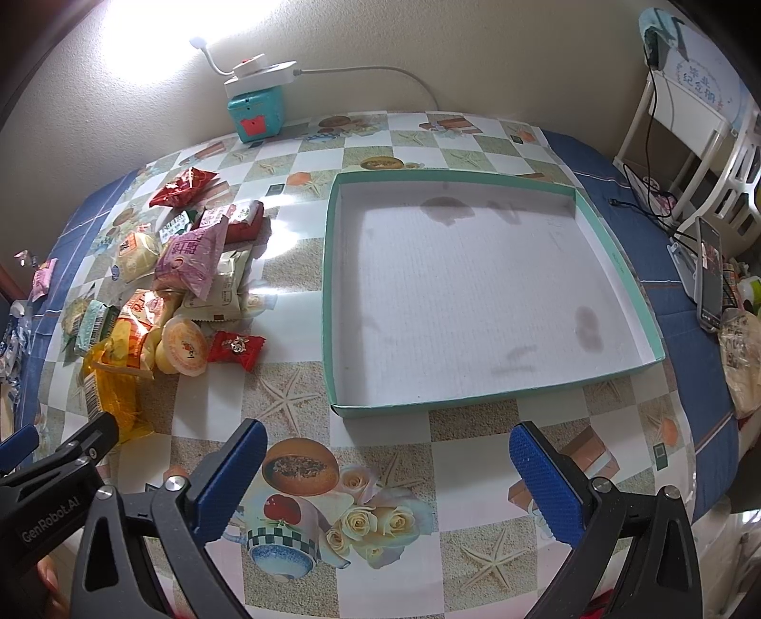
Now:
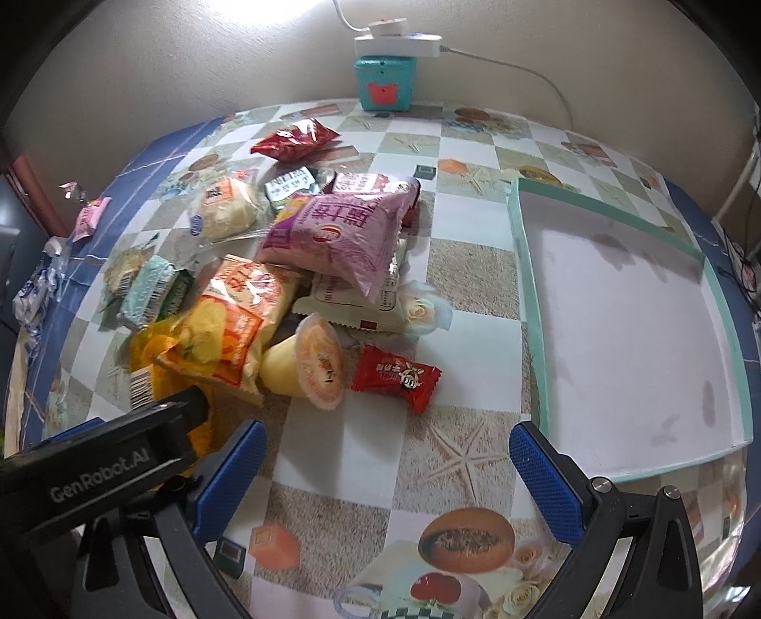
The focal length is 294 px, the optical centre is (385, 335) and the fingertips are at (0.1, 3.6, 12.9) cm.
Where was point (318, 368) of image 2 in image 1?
[182, 349]
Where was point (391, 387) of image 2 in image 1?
[229, 355]
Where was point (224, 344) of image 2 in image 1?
[130, 344]
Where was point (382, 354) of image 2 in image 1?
[226, 334]
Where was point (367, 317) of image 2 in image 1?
[217, 312]
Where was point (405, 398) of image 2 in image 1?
[240, 362]
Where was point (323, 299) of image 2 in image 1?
[188, 306]
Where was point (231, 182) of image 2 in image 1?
[135, 235]
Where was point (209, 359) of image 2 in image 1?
[122, 355]
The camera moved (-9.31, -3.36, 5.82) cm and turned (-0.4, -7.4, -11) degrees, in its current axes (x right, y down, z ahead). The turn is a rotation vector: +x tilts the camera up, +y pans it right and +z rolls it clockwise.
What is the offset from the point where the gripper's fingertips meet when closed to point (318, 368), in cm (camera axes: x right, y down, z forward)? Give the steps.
Match in image 1: (182, 349)
Lens distortion: too large to triangulate
Depth by eye ≈ 13.8 cm
Right of the camera = (x - centre x) * depth / focal length = (318 - 385) * 13.8 / 294 = -3.1 cm
Down from the camera = (y - centre y) * depth / focal length = (368 - 335) * 13.8 / 294 = 1.5 cm
From the fingertips = (right, down, depth) - fingertips = (-3.1, 1.5, 13.8) - (0.1, 3.6, 12.9) = (-3.2, -2.1, 0.9) cm
Between the fingers? maybe
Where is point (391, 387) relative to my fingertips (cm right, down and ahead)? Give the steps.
Match in image 1: (229, 355)
Lens distortion: too large to triangulate
Depth by eye ≈ 14.9 cm
Right of the camera = (x - centre x) * depth / focal length = (391 - 385) * 14.9 / 294 = 0.3 cm
Down from the camera = (y - centre y) * depth / focal length = (387 - 335) * 14.9 / 294 = 2.6 cm
From the fingertips = (right, down, depth) - fingertips = (0.3, 2.6, 14.9) - (0.1, 3.6, 12.9) = (0.2, -1.0, 2.0) cm
Between the fingers? no
